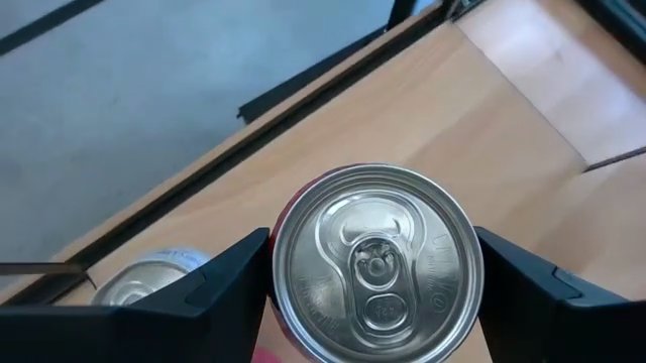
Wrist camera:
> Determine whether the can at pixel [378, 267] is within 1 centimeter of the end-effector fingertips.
nope
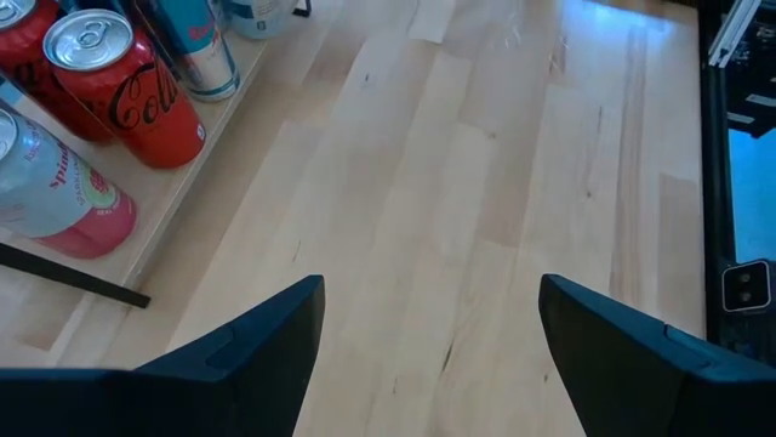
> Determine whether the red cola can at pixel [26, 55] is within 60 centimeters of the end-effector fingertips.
yep
